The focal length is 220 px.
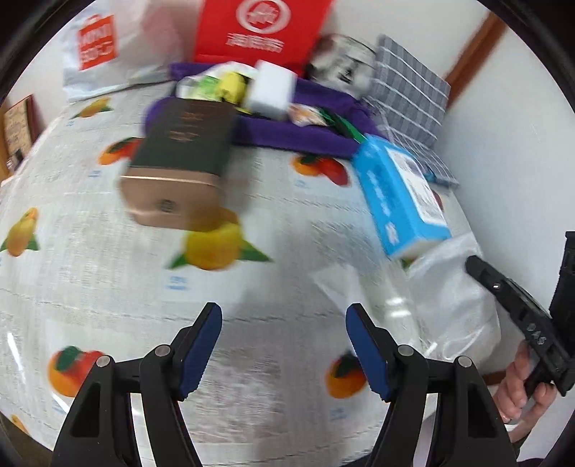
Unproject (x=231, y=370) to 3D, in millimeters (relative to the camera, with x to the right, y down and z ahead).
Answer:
(-39, 90, 143)

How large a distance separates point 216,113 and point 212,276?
0.484 ft

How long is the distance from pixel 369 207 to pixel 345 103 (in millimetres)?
254

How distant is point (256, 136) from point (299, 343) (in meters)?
0.225

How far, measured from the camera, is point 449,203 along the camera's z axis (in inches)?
15.06

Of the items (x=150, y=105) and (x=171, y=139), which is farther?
(x=150, y=105)

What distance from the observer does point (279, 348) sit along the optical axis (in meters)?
0.162

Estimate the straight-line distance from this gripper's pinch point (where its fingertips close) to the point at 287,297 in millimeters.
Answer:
53

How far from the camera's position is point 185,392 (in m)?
0.060

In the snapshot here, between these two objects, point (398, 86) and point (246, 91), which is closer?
point (246, 91)

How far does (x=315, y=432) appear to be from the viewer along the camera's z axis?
0.444ft

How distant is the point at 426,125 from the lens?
40.3 centimetres

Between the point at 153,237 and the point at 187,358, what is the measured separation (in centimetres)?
13.4

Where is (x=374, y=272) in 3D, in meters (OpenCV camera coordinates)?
(0.097, 0.024, 0.223)

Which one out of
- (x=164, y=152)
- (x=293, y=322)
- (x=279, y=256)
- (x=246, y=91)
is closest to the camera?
(x=164, y=152)

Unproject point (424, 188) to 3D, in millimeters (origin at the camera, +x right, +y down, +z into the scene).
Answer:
(182, -80, 238)

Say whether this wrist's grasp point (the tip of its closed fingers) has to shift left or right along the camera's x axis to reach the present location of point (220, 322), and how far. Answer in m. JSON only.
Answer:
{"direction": "left", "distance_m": 0.034}

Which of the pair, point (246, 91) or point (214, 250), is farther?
point (246, 91)

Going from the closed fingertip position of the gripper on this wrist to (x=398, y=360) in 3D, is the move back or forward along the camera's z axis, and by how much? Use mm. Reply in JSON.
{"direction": "back", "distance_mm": 64}

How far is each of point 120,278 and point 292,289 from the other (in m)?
0.148

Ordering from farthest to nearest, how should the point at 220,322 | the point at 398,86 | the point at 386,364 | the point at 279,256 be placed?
the point at 398,86
the point at 279,256
the point at 220,322
the point at 386,364

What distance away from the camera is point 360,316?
96mm

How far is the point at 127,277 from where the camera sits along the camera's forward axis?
14.6cm

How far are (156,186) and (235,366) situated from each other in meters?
0.141

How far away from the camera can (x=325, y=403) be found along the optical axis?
15.0 cm

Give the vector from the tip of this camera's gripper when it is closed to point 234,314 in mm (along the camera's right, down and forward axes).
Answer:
(-38, 15, 33)

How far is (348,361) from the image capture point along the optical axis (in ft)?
0.567
